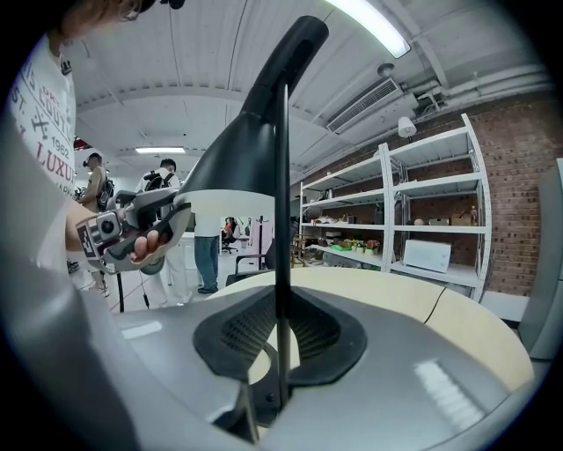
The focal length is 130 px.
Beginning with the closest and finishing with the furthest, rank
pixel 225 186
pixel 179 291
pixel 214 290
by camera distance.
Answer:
pixel 225 186 → pixel 179 291 → pixel 214 290

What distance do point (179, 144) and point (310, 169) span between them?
360.4 cm

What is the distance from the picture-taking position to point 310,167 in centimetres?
371.2

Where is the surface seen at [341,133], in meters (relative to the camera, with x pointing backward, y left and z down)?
(-1.867, -0.959, -1.490)

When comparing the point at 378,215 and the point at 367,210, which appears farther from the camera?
the point at 367,210

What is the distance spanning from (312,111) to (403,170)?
1.65 metres

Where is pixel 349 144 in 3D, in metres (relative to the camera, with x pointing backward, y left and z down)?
(-2.284, -1.316, -1.585)

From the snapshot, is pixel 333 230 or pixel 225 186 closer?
pixel 225 186

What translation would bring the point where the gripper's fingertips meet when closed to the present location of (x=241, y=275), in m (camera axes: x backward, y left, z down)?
(-0.886, 0.335, 0.366)

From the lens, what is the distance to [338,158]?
2710mm

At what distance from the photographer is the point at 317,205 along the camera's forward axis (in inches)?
99.97

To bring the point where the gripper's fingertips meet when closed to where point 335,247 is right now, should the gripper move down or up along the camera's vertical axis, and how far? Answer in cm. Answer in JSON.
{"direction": "down", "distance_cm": 34.9}

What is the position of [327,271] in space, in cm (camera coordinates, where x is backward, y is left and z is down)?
(-71.3, -24.8, 28.0)

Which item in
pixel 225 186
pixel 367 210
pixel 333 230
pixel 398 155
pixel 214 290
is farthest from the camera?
pixel 333 230

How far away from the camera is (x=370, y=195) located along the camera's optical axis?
1425mm

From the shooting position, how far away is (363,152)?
6.859ft

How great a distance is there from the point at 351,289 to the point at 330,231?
241.6 centimetres

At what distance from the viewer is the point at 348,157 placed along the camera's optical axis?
244.0 cm

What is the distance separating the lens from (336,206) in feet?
8.80

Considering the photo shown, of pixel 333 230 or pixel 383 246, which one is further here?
pixel 333 230

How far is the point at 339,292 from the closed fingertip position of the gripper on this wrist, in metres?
0.50

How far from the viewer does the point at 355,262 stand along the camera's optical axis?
180.9 cm

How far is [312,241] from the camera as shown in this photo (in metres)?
2.85

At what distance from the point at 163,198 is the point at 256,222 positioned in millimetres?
2164

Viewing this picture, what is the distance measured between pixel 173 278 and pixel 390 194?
8.841ft

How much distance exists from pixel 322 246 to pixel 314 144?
90.00 inches

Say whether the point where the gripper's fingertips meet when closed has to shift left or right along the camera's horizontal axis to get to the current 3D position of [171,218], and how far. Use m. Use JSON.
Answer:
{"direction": "left", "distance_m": 0.128}
